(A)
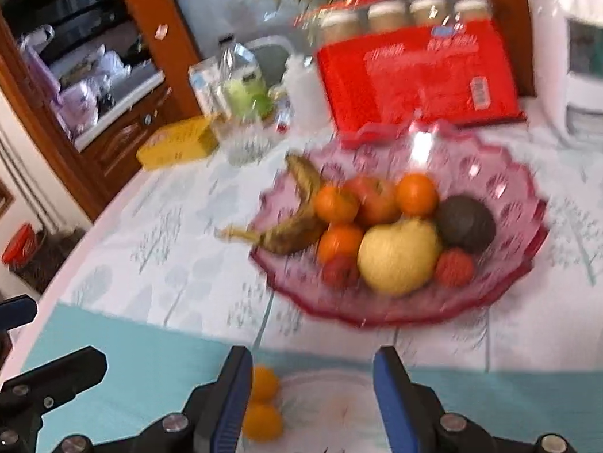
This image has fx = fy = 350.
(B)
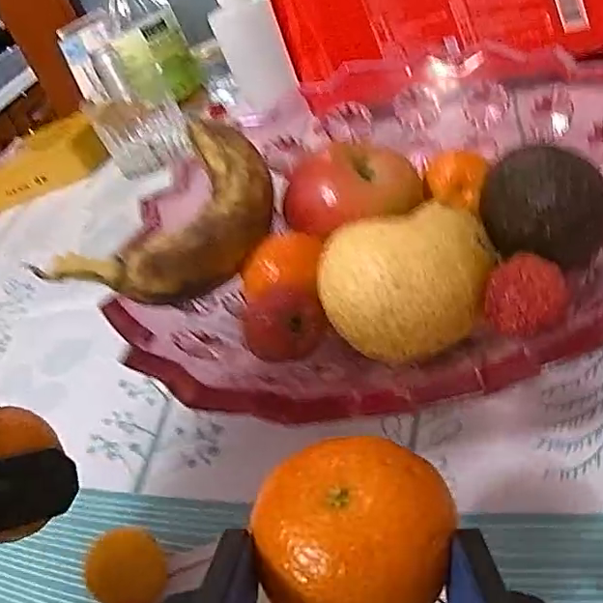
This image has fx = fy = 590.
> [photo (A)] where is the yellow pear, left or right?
right
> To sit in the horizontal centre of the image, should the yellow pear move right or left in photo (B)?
left
